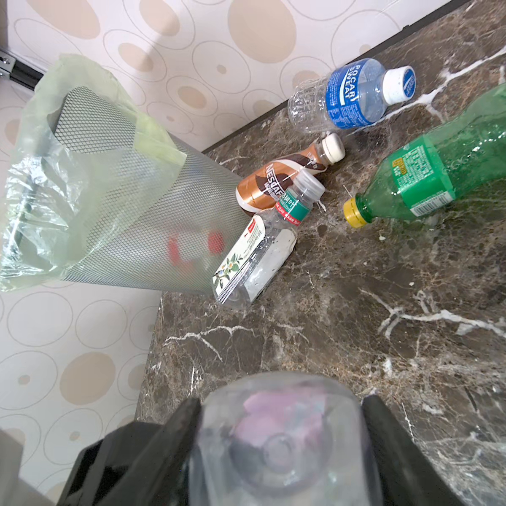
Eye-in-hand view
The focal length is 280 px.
From which side should air be blown at the green bottle at x=490, y=143 to move it toward the photo's middle, right or left?
=> Right.
If x increases rightward in the image, is the image x of the green bottle at x=490, y=143 minus the image x of the yellow cap at x=355, y=218 positive or negative?
=> Positive.
Is `depth(the blue-labelled bottle at x=341, y=100) - depth(the green bottle at x=490, y=143)` positive or negative?
=> Positive.
